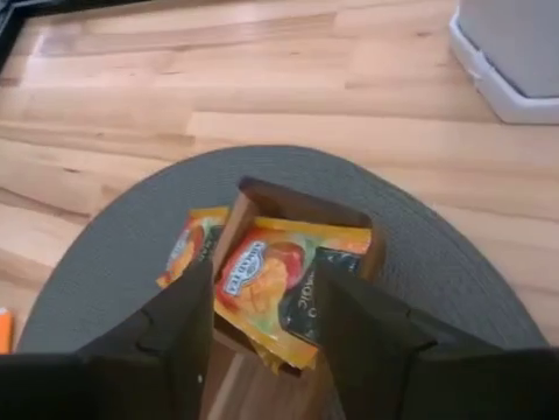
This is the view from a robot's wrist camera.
TCP to the sachet at pixel (278, 291), side/vertical/depth components?
Right by 11 millimeters; down by 42 millimeters; forward by 58 millimeters

